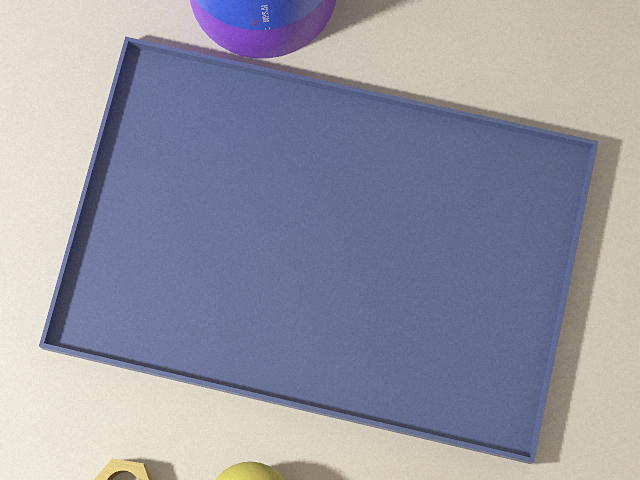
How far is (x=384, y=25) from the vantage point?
724 millimetres

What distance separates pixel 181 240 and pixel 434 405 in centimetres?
14.7

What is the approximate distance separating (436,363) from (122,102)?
0.203 meters

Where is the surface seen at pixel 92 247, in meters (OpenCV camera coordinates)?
(-0.111, 0.004, 0.697)

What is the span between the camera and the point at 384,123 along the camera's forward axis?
709 mm

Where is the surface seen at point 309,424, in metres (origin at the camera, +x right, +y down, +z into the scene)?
(-0.005, 0.088, 0.680)

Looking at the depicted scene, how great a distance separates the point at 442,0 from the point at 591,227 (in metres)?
0.138

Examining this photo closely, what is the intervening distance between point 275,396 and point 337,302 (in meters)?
0.054

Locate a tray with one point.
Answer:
[324,249]

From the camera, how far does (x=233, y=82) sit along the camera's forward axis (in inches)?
28.13

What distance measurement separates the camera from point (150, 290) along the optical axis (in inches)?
27.24

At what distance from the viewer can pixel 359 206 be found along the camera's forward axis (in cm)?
70.0

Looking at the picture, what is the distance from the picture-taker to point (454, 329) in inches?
27.03

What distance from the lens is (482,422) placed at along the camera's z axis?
677mm

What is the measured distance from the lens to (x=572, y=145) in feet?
2.316
